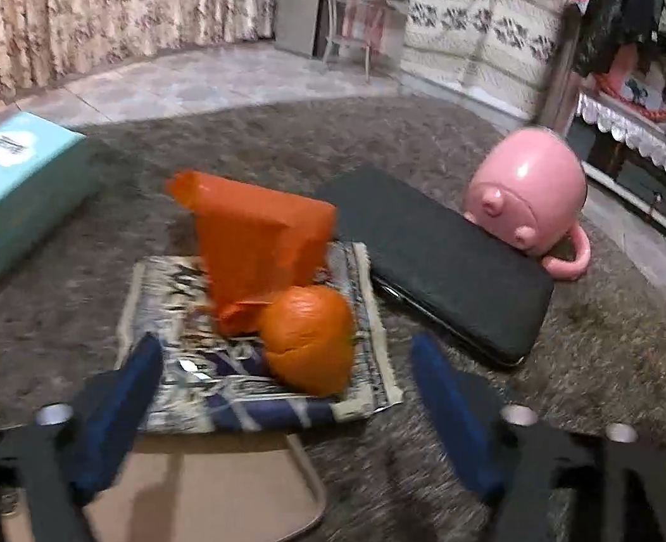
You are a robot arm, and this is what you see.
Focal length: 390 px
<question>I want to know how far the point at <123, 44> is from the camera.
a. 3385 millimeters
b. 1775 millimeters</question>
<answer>b</answer>
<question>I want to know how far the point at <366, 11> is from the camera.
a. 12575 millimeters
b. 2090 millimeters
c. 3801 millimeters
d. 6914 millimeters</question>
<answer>b</answer>
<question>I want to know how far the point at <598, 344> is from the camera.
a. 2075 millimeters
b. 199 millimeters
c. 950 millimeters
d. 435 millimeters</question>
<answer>b</answer>
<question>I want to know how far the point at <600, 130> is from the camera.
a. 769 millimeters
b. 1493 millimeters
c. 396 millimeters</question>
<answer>b</answer>
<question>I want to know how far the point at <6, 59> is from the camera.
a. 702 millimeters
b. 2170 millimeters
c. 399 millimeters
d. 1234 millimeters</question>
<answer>d</answer>
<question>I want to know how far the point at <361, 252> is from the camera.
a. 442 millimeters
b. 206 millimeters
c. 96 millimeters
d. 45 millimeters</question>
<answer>b</answer>
